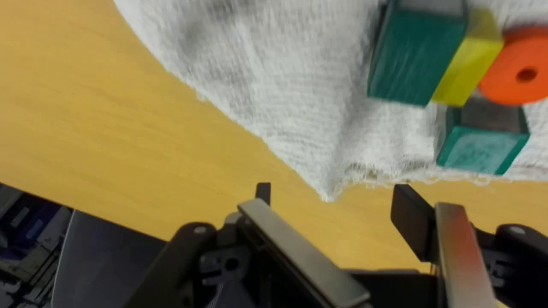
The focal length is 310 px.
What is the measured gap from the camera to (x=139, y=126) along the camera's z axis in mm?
299

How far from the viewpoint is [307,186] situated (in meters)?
0.29

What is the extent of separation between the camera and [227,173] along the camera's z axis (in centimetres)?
31.8

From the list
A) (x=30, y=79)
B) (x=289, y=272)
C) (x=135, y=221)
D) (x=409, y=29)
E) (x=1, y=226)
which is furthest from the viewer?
(x=1, y=226)

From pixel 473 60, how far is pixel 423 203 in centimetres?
6.7

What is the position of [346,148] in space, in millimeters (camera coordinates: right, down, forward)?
(50, -5, 224)

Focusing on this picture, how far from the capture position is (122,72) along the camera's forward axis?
0.25 meters

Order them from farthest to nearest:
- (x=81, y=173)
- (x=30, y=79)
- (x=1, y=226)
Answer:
(x=1, y=226), (x=81, y=173), (x=30, y=79)

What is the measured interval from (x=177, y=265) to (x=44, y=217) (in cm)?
234.2

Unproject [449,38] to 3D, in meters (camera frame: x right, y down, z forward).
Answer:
(0.071, -0.048, 0.130)

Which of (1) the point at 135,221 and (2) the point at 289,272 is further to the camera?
(1) the point at 135,221

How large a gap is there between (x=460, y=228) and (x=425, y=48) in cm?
7.6

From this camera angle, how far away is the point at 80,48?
9.61 inches

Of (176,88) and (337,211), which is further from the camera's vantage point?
(337,211)

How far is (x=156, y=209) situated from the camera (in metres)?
0.43

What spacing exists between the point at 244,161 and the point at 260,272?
195 mm

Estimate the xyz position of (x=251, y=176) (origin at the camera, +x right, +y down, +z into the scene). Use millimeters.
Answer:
(-25, 21, 311)

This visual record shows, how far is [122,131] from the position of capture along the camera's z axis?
0.31 m

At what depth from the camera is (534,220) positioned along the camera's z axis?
9.24 inches

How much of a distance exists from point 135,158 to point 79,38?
142 mm

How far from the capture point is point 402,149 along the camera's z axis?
0.21 m

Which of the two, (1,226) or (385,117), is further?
(1,226)

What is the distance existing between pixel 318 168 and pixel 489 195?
4.93 inches
